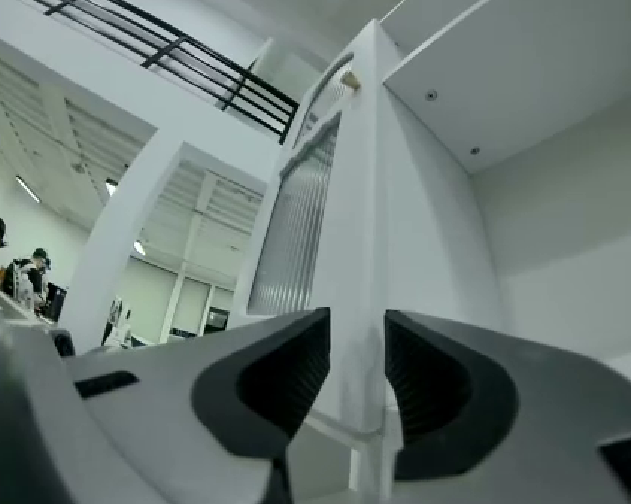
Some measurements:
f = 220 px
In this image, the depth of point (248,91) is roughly 222.2 cm.
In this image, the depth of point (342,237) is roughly 16.1 cm.
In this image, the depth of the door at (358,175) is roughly 16.7 cm.
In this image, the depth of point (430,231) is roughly 17.7 cm.
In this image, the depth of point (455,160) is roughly 28.8 cm.
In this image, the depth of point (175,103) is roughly 140.5 cm.
